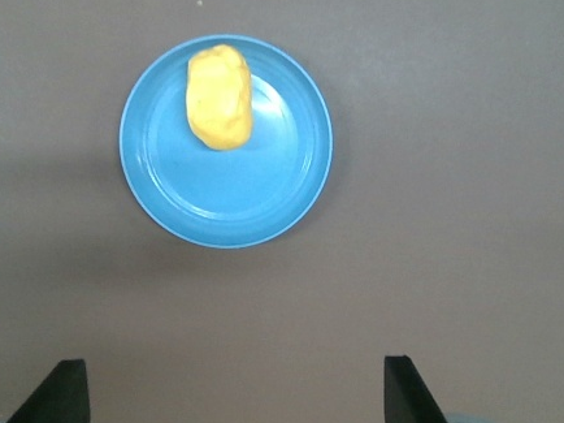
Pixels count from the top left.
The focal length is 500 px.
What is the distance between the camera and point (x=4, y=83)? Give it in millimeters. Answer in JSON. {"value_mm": 465}
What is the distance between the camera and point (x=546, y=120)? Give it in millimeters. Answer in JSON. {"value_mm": 493}
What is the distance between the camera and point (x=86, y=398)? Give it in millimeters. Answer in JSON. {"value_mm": 150}
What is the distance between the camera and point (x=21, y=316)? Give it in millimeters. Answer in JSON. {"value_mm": 513}
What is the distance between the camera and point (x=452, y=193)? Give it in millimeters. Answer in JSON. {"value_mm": 505}
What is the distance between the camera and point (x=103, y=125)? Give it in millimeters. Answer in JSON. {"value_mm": 477}
